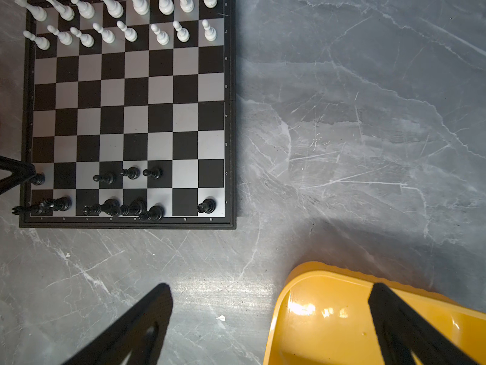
Query: If this image were displayed mirrored, would the black pawn at (39, 178) show up on the right or left half?
Result: right
Query: Which side of the empty yellow tray at (343, 331) would you tap to send it away from the middle of the picture, left or right?
Result: left
